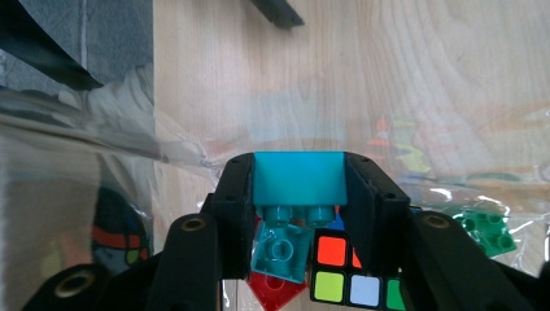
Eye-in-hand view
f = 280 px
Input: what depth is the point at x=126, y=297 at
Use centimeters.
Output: 6.0 cm.
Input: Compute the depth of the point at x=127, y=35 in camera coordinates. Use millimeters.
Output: 959 mm.
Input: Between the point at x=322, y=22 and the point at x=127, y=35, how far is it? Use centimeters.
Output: 95.5 cm.
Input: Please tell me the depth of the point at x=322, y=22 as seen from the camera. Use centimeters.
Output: 23.2 cm.
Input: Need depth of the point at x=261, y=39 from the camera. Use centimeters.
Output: 23.5 cm.
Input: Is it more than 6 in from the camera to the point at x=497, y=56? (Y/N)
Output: Y.
